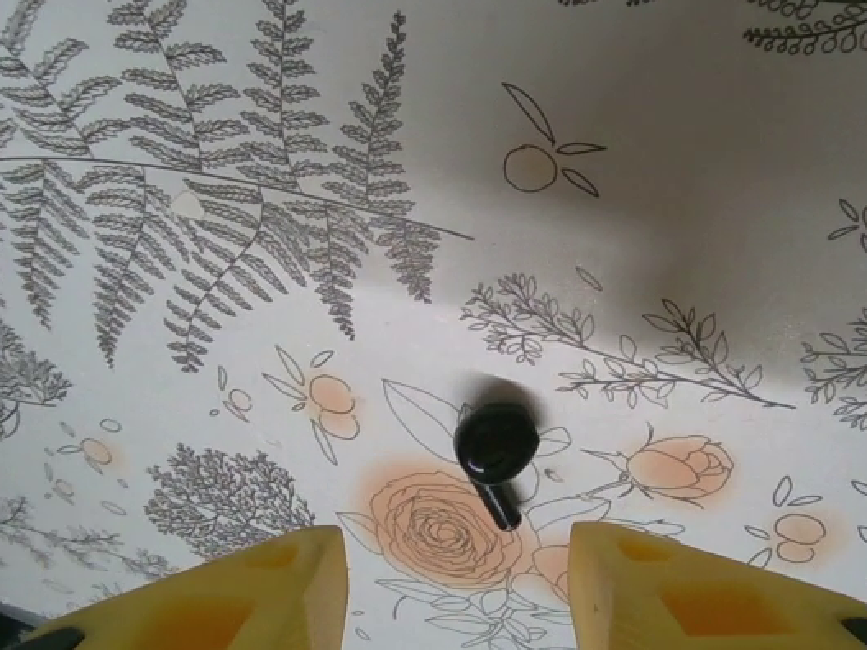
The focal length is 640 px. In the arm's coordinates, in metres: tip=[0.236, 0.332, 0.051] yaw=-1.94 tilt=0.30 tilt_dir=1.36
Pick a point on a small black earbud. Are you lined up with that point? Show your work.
Small black earbud: at (498, 440)
Going straight down, the gripper lands at: (511, 405)
Error right in the image ≈ -0.002 m
Error up in the image ≈ -0.006 m
Image right, in the arm's axes = (cos(yaw), sin(yaw)) = (cos(-1.94), sin(-1.94)) = (-0.361, -0.933)
Image up, in the arm's axes = (-sin(yaw), cos(yaw)) = (0.933, -0.361)
Move = error right × image right + error up × image up = -0.002 × (-0.361, -0.933) + (-0.006) × (0.933, -0.361) = (-0.005, 0.004) m
Target = tip + move = (0.236, 0.332) + (-0.005, 0.004) = (0.231, 0.336) m
Length of the move = √((-0.005)² + 0.004²) = 0.006 m
Lined up (within 0.02 m)? 0.006 < 0.02, so yes
